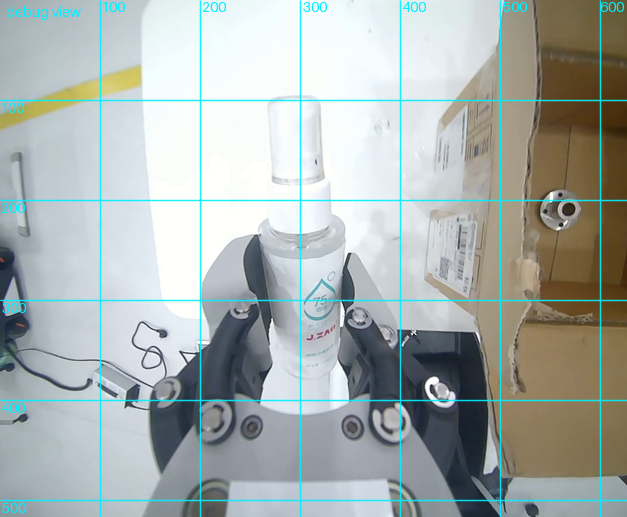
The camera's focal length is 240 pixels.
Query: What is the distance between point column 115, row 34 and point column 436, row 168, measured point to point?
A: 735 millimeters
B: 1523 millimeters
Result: B
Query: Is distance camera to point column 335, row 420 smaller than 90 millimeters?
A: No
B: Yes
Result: B
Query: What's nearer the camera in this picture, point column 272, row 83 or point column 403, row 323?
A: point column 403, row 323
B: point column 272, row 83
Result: B
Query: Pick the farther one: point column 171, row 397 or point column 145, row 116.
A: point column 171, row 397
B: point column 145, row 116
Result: B
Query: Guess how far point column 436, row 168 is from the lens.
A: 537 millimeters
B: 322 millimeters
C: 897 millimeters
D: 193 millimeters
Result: B
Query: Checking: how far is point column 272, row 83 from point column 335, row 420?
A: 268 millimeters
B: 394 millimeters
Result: B
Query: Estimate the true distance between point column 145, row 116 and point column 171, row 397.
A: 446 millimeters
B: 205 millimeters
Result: A
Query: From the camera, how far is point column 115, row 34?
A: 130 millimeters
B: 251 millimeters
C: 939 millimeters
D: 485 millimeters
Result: C
